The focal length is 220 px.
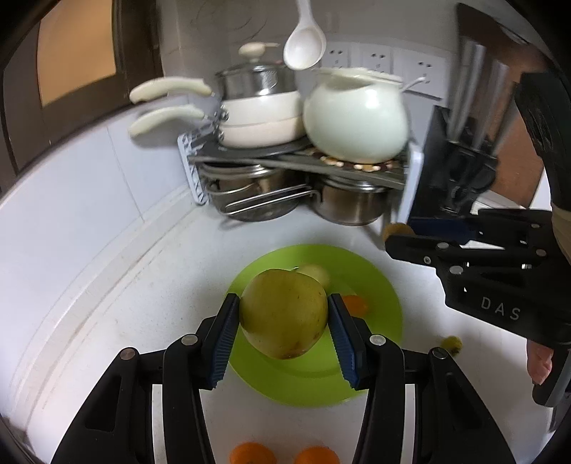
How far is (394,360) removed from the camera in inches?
2.39

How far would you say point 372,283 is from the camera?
272 mm

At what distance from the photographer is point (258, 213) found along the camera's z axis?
388 millimetres

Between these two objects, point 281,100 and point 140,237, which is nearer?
point 281,100

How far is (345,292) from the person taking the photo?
0.905ft

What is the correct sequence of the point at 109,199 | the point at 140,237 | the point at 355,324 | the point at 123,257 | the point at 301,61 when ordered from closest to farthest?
the point at 355,324 < the point at 301,61 < the point at 109,199 < the point at 123,257 < the point at 140,237

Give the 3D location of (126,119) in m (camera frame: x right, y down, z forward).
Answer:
(-0.261, -0.204, 0.253)

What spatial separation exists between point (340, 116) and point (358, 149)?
1.86 inches

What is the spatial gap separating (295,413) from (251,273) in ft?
0.618

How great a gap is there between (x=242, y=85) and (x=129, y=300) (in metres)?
0.389

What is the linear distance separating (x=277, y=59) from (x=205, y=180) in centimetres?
25.7

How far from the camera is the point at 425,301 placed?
0.256 metres

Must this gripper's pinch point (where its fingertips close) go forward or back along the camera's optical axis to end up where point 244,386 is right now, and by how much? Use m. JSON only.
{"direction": "forward", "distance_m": 0.069}

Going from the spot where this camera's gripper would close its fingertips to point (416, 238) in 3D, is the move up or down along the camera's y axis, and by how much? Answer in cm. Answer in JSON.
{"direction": "up", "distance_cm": 3.7}

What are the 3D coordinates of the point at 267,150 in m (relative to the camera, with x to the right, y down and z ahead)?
(-0.024, -0.141, 0.319)

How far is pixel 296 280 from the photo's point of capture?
0.107 meters

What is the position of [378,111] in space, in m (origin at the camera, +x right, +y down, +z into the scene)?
(0.111, -0.152, 0.206)

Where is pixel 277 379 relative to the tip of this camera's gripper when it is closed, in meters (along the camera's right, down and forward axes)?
(-0.006, 0.105, 0.064)

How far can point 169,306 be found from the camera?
0.916ft

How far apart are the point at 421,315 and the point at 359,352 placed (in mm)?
242

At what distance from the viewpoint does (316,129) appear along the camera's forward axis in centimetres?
25.7

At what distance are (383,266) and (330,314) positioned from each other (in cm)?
24.0

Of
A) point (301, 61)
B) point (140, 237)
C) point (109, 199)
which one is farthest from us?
point (140, 237)

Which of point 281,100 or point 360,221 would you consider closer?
point 281,100

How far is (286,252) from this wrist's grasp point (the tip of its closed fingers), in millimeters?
190

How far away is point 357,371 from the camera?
0.063 metres

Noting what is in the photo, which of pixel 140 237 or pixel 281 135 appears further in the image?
pixel 140 237
